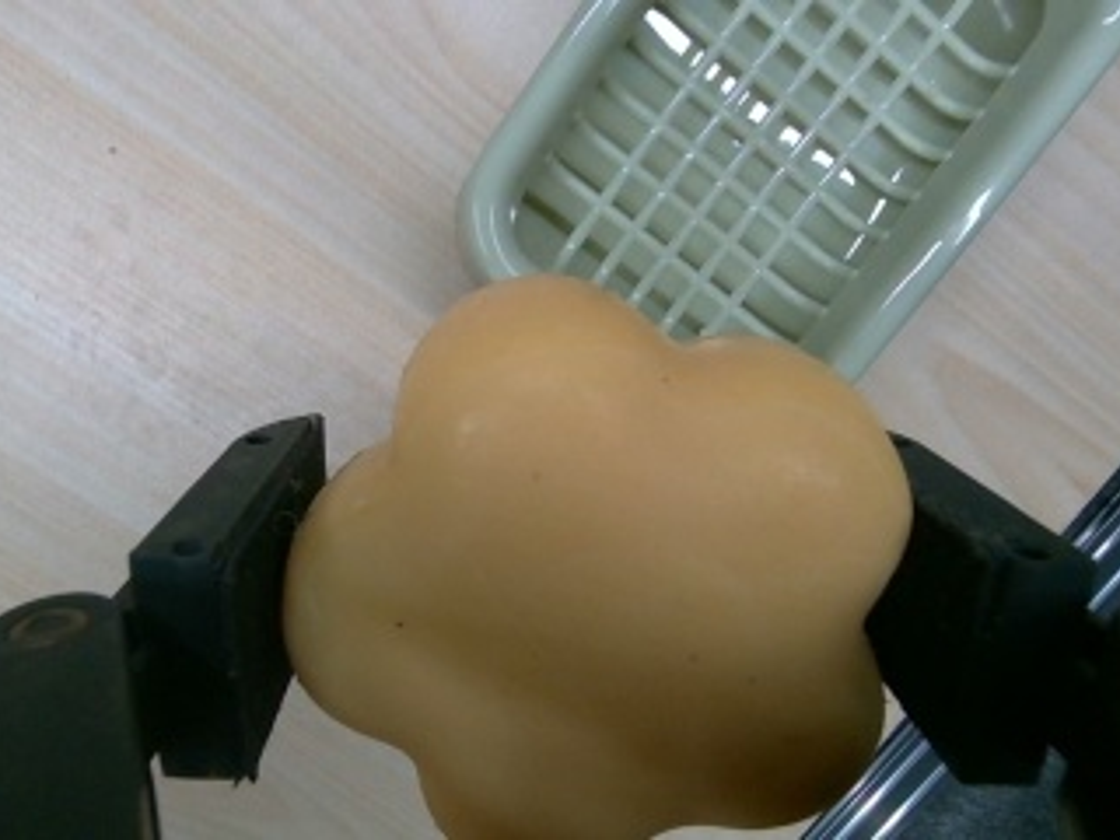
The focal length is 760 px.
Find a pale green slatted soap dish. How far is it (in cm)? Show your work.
Pixel: (754, 155)
Edges: (463, 189), (1009, 189)
Size in pixels = 1009 - 463 = 546 px
True size ~ 11.0 cm
Depth = focal length * true size / size in pixels = 760 * 11.0 / 546 = 15.3 cm
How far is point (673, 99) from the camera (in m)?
0.167
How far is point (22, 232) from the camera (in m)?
0.171
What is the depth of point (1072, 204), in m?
0.178
